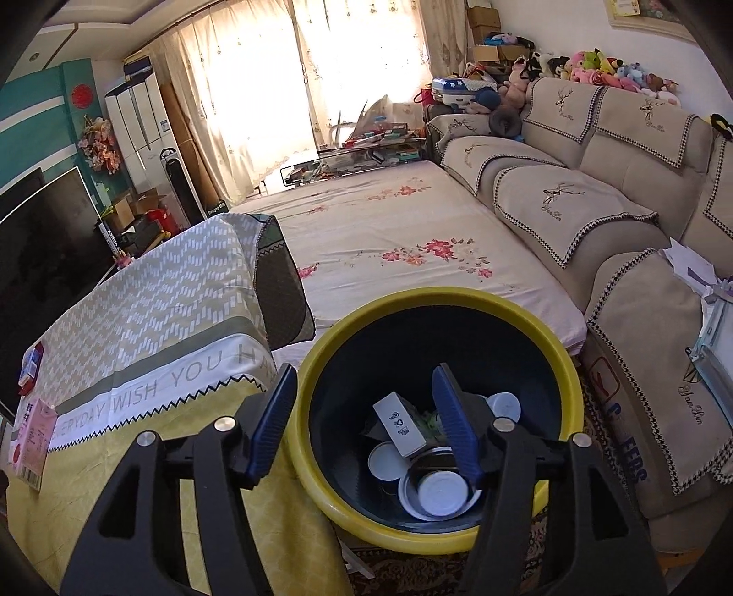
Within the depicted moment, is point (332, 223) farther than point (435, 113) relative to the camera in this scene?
No

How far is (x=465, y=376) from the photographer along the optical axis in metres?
0.297

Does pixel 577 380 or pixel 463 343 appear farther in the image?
pixel 463 343

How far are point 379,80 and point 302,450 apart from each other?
9.200ft

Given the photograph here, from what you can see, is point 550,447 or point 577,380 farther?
point 577,380

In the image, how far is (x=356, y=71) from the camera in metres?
1.929

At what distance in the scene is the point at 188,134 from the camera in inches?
76.45

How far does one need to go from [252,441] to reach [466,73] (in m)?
2.868

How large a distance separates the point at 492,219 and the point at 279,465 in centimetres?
139.1

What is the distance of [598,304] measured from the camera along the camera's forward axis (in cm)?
59.0

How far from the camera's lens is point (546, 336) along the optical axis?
20.3 cm

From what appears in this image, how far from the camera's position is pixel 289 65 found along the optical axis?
182.0cm

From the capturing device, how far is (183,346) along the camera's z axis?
0.218 metres

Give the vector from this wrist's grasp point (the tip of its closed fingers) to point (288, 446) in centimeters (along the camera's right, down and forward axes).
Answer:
(-5.6, 7.1, 5.2)

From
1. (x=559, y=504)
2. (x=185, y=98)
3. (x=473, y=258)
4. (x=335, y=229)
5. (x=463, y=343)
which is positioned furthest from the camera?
(x=185, y=98)

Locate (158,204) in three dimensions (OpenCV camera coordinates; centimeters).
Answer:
(-171.4, -79.8, 179.1)

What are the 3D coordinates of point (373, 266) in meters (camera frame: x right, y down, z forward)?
(0.038, -0.137, 1.141)

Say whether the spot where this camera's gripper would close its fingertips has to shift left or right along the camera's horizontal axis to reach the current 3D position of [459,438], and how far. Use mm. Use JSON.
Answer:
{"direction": "right", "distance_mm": 28}

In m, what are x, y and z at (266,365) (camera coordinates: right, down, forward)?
(-0.081, 0.055, 0.222)

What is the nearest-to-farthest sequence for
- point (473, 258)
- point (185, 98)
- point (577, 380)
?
point (577, 380) → point (473, 258) → point (185, 98)

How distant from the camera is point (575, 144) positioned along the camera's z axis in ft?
3.410

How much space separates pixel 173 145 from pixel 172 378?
8.502 ft

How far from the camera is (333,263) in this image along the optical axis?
1208 mm

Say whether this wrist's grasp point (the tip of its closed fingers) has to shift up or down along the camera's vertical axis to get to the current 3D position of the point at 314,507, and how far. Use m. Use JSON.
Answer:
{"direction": "down", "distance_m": 0.104}

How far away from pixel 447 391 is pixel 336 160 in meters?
2.486

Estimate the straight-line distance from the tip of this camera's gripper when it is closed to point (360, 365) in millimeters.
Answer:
151

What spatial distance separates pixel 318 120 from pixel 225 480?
2.826m
